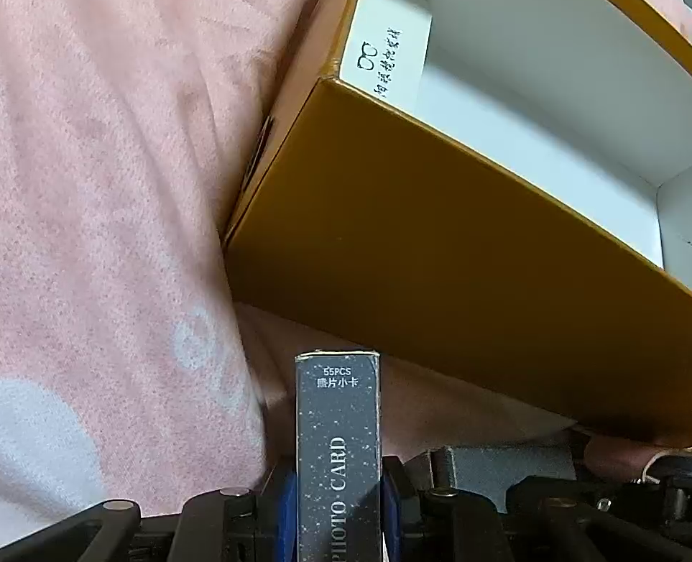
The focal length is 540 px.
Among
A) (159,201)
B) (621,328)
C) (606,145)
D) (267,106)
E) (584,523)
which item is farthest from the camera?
(606,145)

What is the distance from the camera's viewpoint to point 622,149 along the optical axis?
14.02 inches

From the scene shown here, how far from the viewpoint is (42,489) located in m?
0.101

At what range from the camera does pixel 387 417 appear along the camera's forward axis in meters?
0.203

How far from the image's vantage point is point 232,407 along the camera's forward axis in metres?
0.149

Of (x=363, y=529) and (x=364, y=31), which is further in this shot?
(x=364, y=31)

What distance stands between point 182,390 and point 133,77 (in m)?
0.106

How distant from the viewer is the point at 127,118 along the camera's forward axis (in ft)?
0.477

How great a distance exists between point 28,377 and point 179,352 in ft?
0.141

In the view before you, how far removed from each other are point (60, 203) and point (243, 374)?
0.246 ft

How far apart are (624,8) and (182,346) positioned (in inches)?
11.80

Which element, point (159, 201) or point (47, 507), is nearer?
point (47, 507)

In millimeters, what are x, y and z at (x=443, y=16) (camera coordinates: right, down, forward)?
(59, -163, 299)

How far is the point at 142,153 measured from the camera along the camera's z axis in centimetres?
14.6

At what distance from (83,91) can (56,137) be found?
19mm

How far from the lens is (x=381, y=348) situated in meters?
0.212

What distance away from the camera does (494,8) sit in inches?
11.25

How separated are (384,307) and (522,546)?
0.108 m

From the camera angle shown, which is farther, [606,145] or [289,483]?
[606,145]

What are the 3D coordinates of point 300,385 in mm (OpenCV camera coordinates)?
(-12, 27, 137)

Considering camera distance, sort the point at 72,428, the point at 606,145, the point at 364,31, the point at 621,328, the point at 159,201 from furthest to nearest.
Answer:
the point at 606,145 > the point at 364,31 > the point at 621,328 > the point at 159,201 > the point at 72,428

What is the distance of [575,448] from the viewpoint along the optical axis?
242 mm

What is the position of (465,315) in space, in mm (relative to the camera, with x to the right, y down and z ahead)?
(40, 11, 178)
